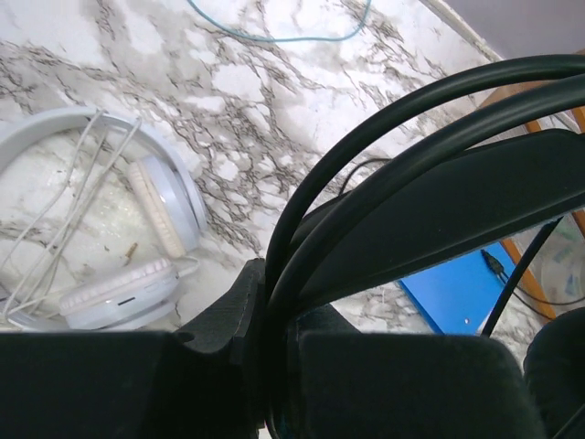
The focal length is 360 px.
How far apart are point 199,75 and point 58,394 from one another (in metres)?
0.391

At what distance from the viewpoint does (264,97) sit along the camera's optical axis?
0.402 metres

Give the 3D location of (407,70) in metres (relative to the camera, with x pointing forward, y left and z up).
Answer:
(0.486, -0.152, 0.209)

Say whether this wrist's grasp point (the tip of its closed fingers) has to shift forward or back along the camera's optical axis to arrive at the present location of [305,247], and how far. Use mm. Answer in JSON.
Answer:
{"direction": "back", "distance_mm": 62}

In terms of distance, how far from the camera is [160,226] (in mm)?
285

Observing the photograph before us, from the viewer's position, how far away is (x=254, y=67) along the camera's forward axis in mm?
399

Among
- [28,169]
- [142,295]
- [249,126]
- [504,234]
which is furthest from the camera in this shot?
[249,126]

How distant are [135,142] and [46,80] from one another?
0.293 feet

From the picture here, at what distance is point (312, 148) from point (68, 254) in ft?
0.897

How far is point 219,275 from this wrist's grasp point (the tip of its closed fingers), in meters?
0.240

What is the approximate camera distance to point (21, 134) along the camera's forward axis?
0.289 m

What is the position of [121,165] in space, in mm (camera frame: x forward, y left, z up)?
(341, 167, 56)

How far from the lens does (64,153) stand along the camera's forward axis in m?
0.323

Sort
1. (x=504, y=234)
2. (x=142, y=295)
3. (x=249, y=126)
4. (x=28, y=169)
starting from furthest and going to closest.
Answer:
1. (x=249, y=126)
2. (x=28, y=169)
3. (x=142, y=295)
4. (x=504, y=234)

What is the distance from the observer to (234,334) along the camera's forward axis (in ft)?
0.246

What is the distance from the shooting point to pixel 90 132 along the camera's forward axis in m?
0.332

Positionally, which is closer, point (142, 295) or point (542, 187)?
point (542, 187)

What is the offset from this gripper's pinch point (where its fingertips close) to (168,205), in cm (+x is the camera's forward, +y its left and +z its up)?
(13.5, 9.4, 3.4)

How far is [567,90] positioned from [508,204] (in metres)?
0.026

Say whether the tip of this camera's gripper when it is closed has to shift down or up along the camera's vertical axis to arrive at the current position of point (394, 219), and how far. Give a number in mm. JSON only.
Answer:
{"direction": "up", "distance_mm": 20}

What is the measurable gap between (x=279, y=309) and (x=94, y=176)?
1.017 ft

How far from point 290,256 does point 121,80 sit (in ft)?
1.067

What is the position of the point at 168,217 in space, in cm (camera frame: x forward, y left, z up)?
(28.5, 10.1, 0.5)

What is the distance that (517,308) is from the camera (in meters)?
0.555

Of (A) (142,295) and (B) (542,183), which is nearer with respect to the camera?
(B) (542,183)

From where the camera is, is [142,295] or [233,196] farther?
[233,196]

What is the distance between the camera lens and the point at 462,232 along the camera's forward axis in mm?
84
